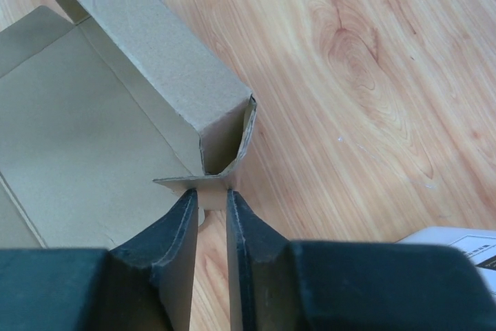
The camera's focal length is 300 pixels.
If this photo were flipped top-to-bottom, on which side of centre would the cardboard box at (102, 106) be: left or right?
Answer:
left
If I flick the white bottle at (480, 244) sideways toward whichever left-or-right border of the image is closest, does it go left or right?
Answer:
right
